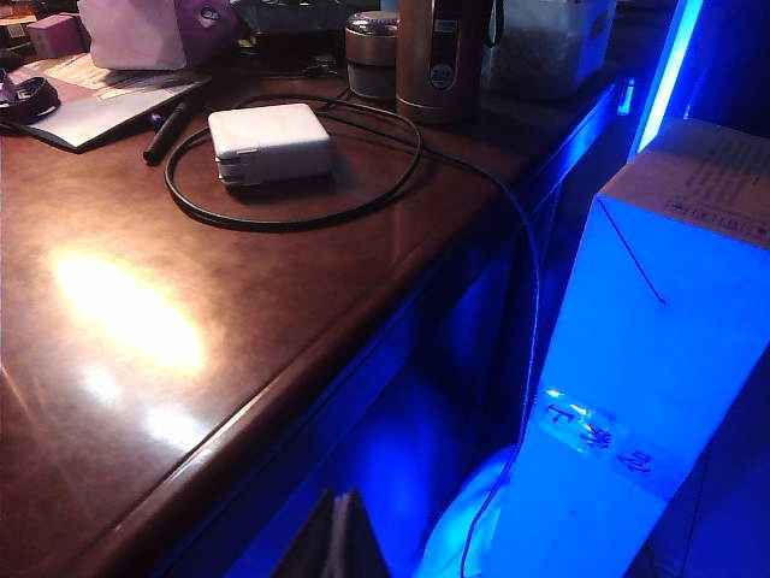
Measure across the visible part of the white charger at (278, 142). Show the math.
Physical span ≈ 7.7 cm
Edge pixels: (216, 150), (328, 137)
Span in the image = √((328 − 216)² + (150 − 137)²) = 113 px
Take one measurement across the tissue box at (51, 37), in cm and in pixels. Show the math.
Physical span ≈ 4.9 cm
Edge pixels: (32, 43), (78, 30)
Span in the image = √((78 − 32)² + (43 − 30)²) = 48 px
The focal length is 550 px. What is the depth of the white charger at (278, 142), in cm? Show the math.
Depth = focal length × physical span / span in the image = 550 × 7.7 / 113 = 37.5 cm
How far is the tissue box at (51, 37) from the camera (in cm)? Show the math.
Depth = focal length × physical span / span in the image = 550 × 4.9 / 48 = 56.1 cm
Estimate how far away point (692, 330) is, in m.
0.324
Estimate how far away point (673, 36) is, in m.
0.545
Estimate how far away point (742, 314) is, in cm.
30.3
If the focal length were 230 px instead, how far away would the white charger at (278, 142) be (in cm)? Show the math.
Depth = focal length × physical span / span in the image = 230 × 7.7 / 113 = 15.7 cm
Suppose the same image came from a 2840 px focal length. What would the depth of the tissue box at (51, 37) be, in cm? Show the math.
Depth = focal length × physical span / span in the image = 2840 × 4.9 / 48 = 289.9 cm
